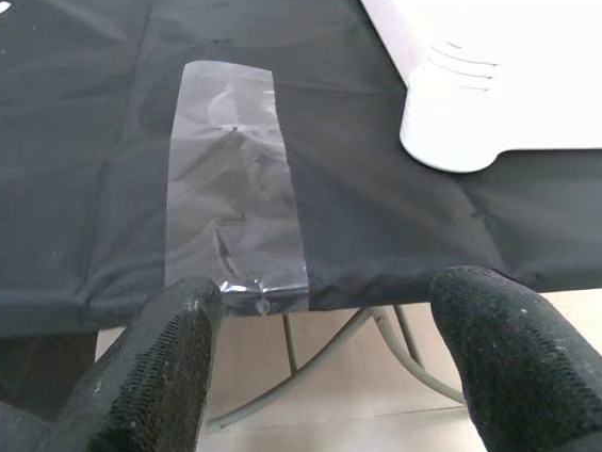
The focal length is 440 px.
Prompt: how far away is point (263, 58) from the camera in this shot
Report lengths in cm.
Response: 34.4cm

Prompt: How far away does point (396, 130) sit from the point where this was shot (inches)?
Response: 10.8in

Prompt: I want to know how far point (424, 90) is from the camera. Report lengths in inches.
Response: 9.3in

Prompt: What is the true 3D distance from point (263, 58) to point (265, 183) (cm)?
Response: 15.7cm

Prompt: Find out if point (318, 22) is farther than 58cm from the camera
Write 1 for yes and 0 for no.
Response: 0

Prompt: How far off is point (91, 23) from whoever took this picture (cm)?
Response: 38.7cm

